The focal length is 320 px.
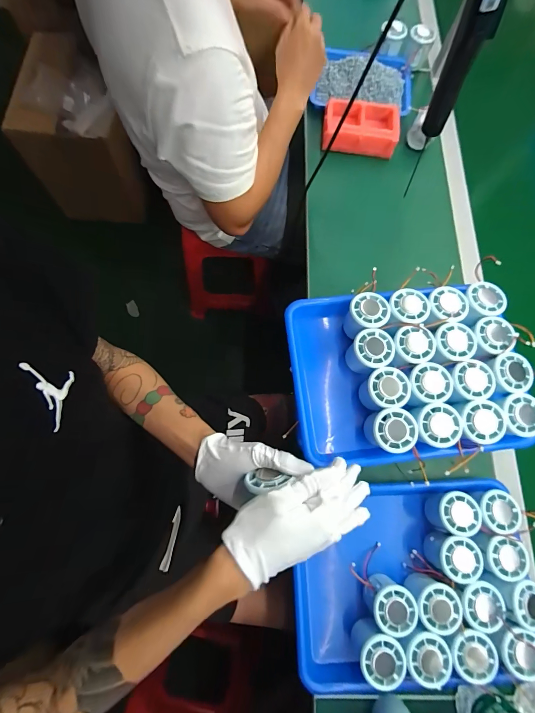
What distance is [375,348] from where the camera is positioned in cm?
44.8

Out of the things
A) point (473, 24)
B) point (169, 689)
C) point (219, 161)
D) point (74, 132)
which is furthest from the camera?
point (74, 132)

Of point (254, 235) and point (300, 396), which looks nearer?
point (300, 396)

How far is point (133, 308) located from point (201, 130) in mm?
1012

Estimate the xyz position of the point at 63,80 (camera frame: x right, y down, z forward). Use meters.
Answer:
(-0.716, -0.965, 1.154)

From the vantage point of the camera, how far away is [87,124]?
1.127 metres

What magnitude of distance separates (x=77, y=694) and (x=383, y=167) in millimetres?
948

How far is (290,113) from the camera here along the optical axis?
63.3 centimetres

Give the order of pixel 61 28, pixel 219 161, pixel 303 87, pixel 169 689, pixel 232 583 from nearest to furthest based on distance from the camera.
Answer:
1. pixel 232 583
2. pixel 219 161
3. pixel 303 87
4. pixel 169 689
5. pixel 61 28

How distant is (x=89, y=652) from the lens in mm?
287

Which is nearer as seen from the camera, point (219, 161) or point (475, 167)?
point (219, 161)

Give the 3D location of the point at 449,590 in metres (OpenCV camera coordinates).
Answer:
(0.240, 0.310, 0.415)

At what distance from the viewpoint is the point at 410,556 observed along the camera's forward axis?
47.3cm

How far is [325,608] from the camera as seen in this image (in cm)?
45.3

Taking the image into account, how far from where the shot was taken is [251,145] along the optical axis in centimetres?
58.5

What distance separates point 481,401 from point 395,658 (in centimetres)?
34.3

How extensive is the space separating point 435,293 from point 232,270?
0.786 m

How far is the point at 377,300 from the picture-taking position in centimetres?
46.8

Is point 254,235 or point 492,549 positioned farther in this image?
point 254,235

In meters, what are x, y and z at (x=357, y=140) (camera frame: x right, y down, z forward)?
(0.183, -0.436, 0.670)

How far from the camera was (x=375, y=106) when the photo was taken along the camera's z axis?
2.274ft

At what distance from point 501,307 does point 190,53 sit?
21.90 inches

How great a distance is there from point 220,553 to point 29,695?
20.0 centimetres
